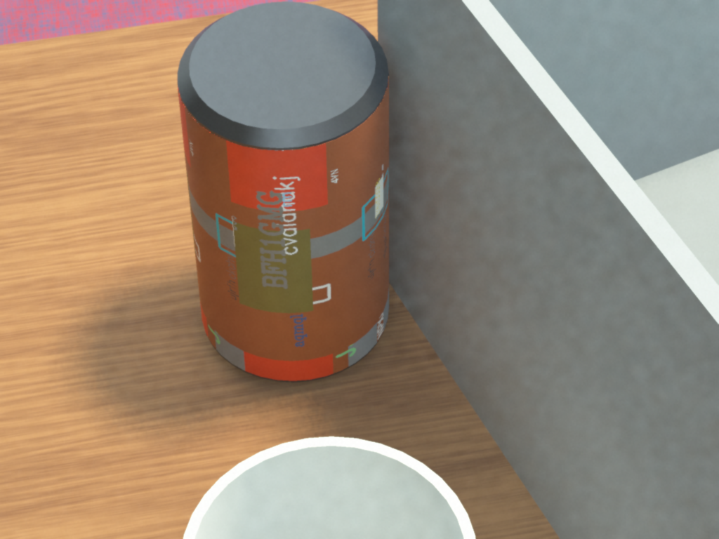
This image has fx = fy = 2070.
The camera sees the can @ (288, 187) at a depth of sixty-four centimetres.
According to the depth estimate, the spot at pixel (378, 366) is seventy-two centimetres from the camera.
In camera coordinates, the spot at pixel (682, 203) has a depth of seventy-seven centimetres.
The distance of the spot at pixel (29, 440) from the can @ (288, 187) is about fourteen centimetres.
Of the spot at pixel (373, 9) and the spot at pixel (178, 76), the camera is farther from the spot at pixel (373, 9).
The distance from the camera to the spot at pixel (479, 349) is sixty-eight centimetres.
